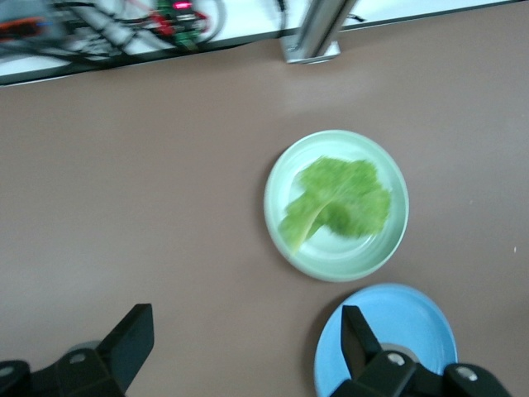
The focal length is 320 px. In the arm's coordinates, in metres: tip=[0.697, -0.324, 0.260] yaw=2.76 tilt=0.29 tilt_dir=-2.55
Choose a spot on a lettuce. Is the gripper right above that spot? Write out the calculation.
Lettuce: pixel (339, 198)
Where the gripper would land: (227, 280)
Offset right in the picture ≈ 0.147 m
Offset up in the picture ≈ 0.103 m
Picture right, in the arm's axes = (cos(yaw), sin(yaw)) = (cos(2.76), sin(2.76)) = (-0.928, 0.372)
Picture up, in the arm's axes = (-sin(yaw), cos(yaw)) = (-0.372, -0.928)
Move = offset right * picture right + offset up * picture up = 0.147 * (-0.928, 0.372) + 0.103 * (-0.372, -0.928) = (-0.175, -0.041) m
Target = tip + move = (0.697, -0.324) + (-0.175, -0.041) = (0.522, -0.365) m
Length of the move = sqrt((-0.175)^2 + (-0.041)^2) = 0.180 m
Lined up (within 0.02 m)? 0.180 >= 0.02, so no
